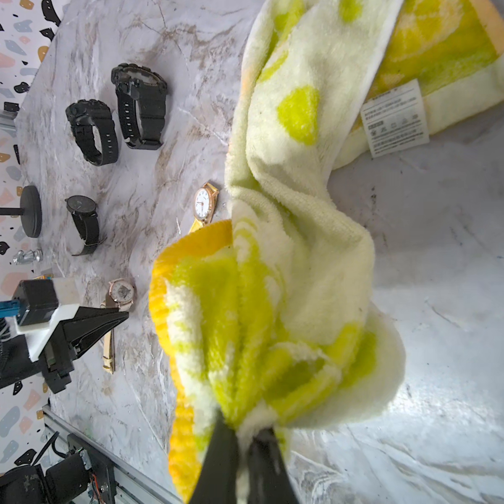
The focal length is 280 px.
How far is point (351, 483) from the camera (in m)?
0.204
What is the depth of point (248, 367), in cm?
8.0
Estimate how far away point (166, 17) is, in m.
0.306
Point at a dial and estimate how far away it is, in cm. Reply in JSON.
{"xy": [203, 196], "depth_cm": 27.4}
